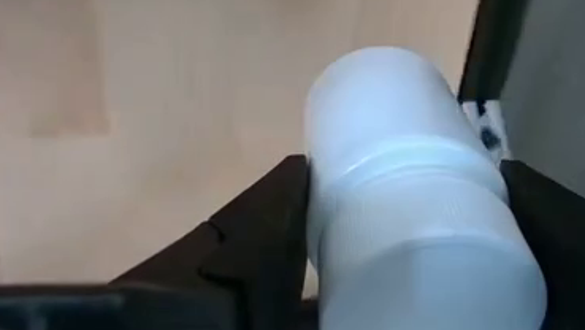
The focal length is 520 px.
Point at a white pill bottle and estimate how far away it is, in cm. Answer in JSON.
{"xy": [412, 207], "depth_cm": 7.9}
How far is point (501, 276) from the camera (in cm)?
7.8
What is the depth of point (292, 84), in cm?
20.6
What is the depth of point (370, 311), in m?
0.079
